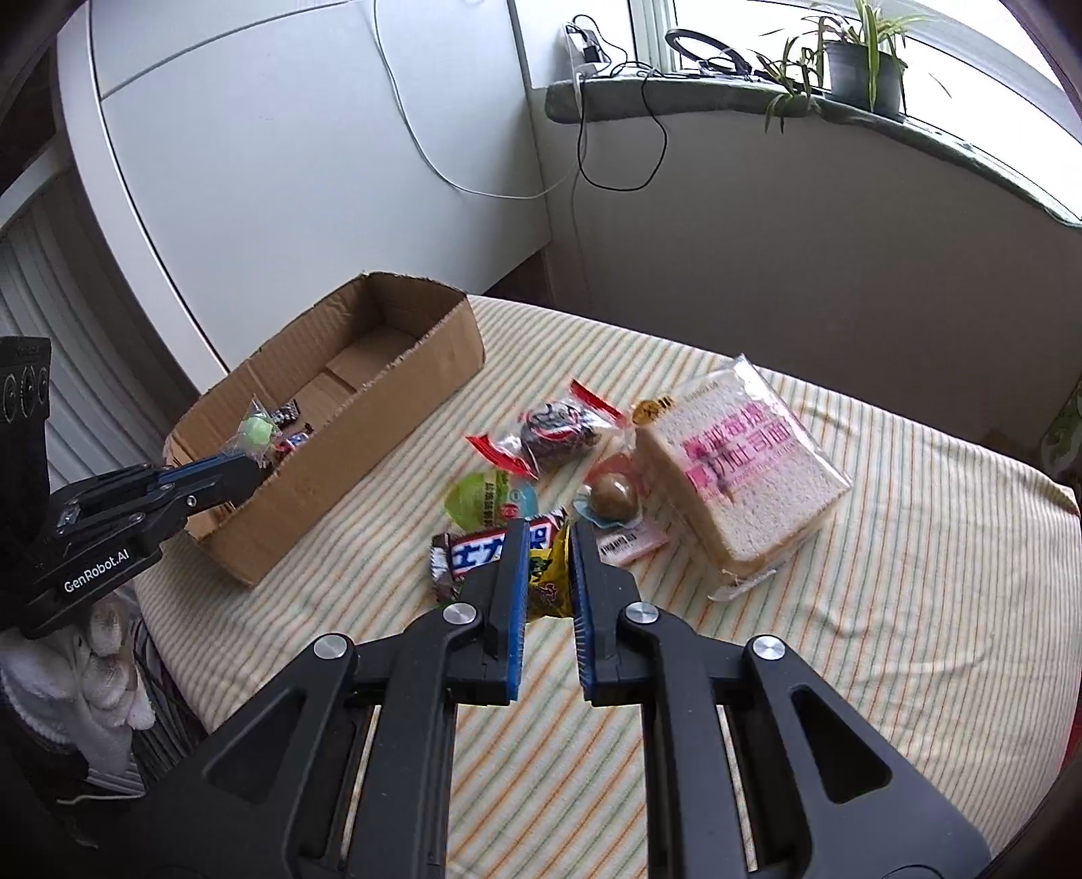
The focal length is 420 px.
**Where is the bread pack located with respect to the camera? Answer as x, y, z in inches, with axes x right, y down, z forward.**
3.6, 0.3, 8.0

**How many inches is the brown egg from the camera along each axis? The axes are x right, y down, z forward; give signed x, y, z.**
1.5, 1.5, 8.6

